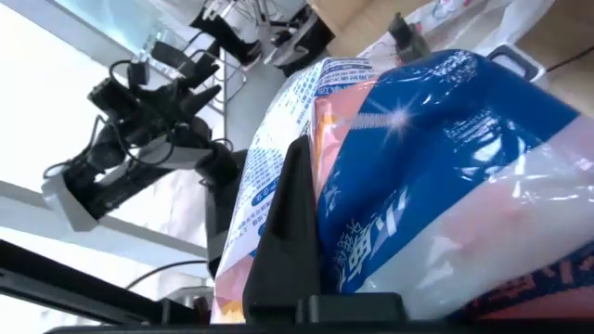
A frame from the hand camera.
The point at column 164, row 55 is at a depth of 3280 mm.
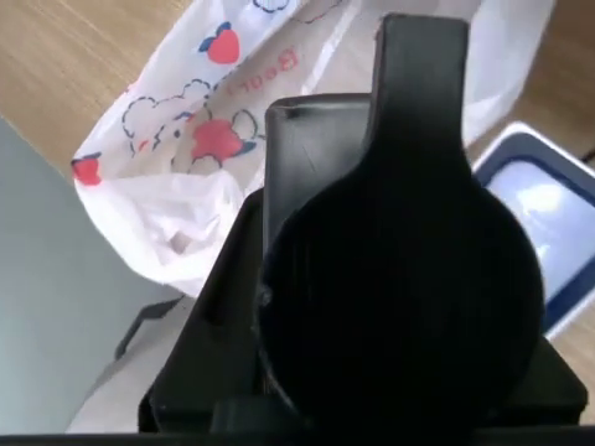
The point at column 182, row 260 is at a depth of 226 mm.
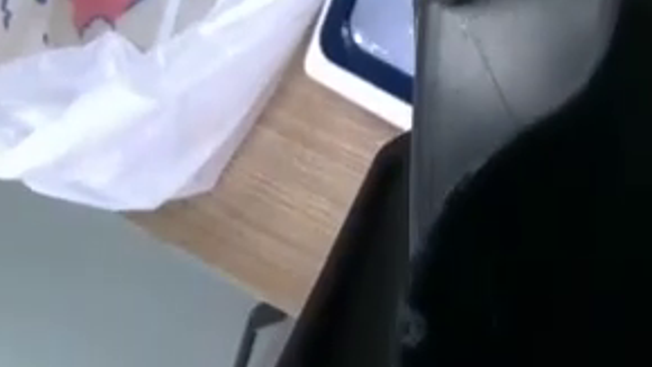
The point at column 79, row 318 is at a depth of 1449 mm.
